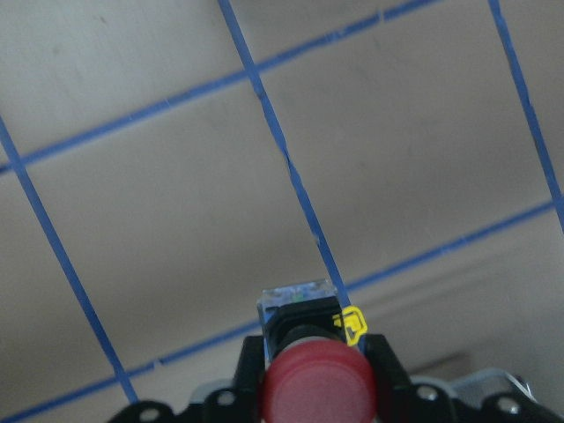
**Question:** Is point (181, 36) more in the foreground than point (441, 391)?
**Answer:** no

